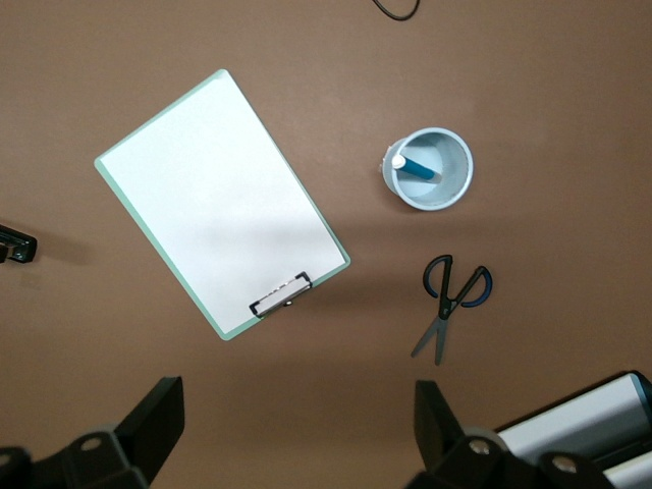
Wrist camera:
Prompt: How far apart, point to point, are the scissors at [446, 305] and the clipboard at [202, 177]?
(A) 18cm
(B) 38cm
Response: (B)

Prompt: What's the clipboard at [202, 177]'s width?
(A) 12cm
(B) 22cm
(C) 7cm
Response: (B)

Prompt: which of the blue marker and the scissors does the camera see from farther away
(A) the scissors
(B) the blue marker
Response: (A)

Prompt: What's the distance from my viewpoint to the clipboard at [202, 177]?
(A) 53cm
(B) 96cm
Response: (A)

